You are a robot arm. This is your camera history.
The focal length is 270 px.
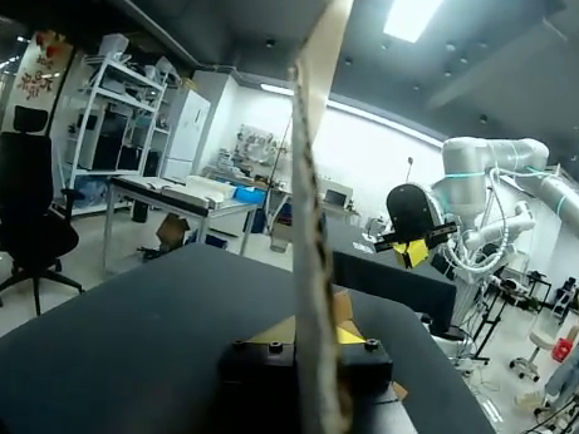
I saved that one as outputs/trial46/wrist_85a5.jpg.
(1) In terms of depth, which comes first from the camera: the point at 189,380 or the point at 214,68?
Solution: The point at 189,380.
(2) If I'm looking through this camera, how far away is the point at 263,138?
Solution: 4.81 meters.
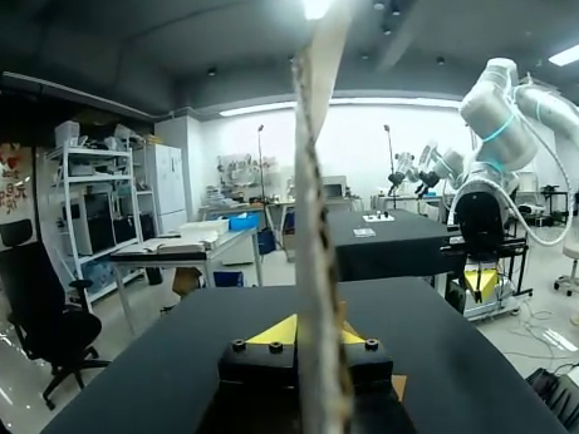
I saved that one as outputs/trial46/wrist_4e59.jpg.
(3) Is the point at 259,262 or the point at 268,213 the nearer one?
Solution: The point at 259,262.
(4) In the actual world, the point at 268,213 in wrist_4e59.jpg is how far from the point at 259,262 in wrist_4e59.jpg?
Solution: 2.01 meters.
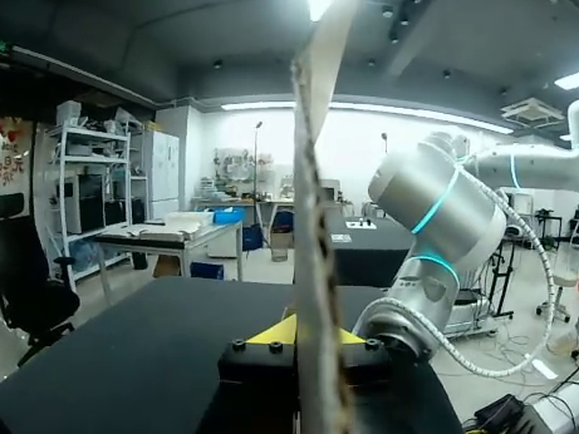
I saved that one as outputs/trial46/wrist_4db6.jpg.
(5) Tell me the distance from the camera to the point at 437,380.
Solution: 0.30 meters.
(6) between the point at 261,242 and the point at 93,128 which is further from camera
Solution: The point at 261,242.
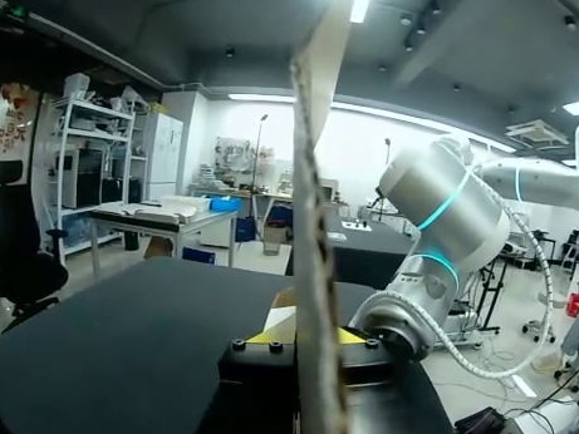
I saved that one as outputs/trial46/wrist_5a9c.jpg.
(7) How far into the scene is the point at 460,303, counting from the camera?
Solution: 1.53 meters.
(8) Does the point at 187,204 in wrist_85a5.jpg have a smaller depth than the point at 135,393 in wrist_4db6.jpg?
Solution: No.
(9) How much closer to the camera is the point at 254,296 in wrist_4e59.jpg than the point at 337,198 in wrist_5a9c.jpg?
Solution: 3.96 meters.
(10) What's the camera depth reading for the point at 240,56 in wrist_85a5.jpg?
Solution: 4.26 meters.
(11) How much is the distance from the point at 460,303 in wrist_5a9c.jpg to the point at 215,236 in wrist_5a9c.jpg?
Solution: 3.18 meters.
